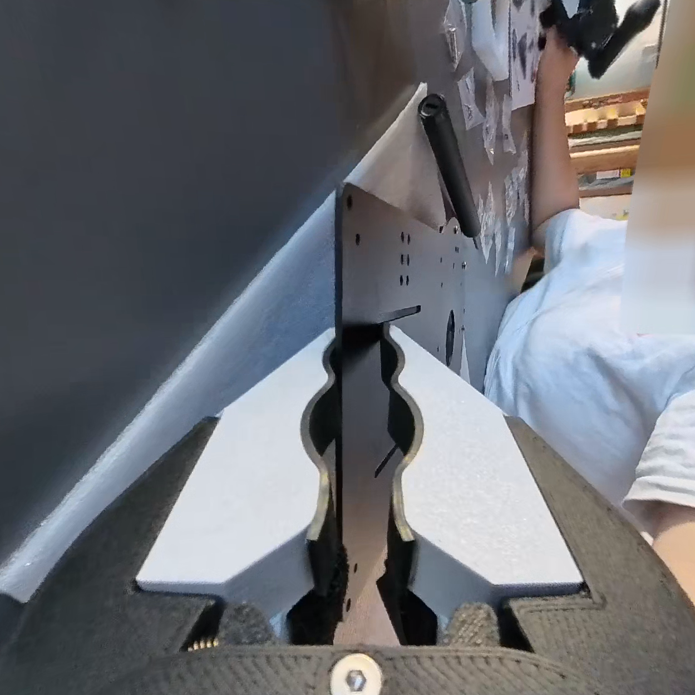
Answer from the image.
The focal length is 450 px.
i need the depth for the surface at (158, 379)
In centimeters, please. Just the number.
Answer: 12.5
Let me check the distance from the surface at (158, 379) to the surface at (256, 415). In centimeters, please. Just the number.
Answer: 4.3
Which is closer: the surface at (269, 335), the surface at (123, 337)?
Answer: surface at (123, 337)
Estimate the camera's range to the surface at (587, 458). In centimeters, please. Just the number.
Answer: 47.0
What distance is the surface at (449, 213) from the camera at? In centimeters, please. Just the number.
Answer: 35.9
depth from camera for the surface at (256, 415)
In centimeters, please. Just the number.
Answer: 9.6
